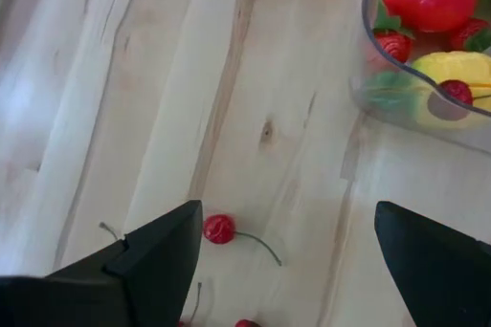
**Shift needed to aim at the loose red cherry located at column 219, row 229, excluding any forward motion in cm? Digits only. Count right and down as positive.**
(-4.0, 6.6)

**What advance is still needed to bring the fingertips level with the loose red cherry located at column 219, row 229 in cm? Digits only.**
9.2

